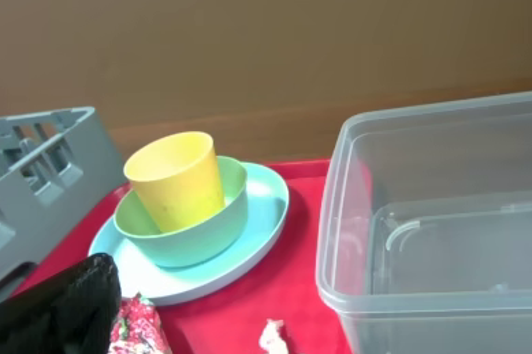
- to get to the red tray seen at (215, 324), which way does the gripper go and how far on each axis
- 8.4 cm left, 19.9 cm down and 15.3 cm forward in the hand's frame.
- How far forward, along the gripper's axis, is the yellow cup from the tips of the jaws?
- 23.9 cm along the approach axis.
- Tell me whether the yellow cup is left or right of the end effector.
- From what I can see, left.
